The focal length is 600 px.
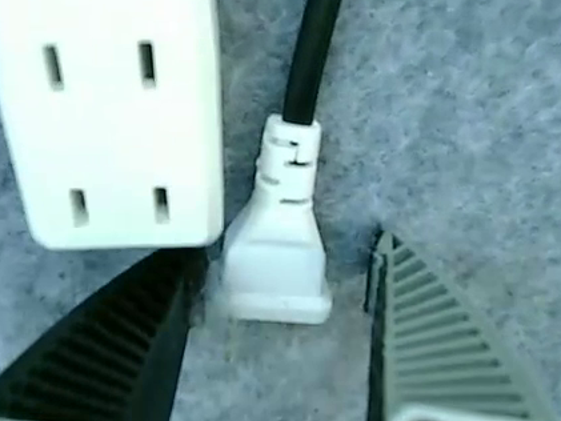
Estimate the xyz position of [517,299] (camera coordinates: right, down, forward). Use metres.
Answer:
(0.052, 0.019, 0.138)

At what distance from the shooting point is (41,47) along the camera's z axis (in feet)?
0.240

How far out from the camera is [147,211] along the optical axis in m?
0.089

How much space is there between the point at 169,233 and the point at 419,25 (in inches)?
2.03

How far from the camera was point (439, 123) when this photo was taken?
0.355 ft

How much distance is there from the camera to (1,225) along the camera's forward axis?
112mm

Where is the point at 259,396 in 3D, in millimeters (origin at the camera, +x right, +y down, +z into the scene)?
(-5, 45, 150)

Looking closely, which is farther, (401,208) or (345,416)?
(345,416)

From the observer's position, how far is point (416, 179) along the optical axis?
0.116 meters

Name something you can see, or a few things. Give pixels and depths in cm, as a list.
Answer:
- white two-prong plug (276, 271): 11.1 cm
- white rectangular outlet block (99, 67): 7.5 cm

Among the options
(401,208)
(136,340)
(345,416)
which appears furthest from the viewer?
(345,416)

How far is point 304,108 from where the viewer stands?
9.8 centimetres

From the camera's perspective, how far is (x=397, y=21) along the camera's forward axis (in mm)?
96

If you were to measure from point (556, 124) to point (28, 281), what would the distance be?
0.345ft

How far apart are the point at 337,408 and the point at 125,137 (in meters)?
0.102

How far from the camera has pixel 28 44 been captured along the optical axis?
73 mm

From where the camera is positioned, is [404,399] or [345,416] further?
[345,416]

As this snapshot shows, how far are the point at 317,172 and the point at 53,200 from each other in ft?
0.158
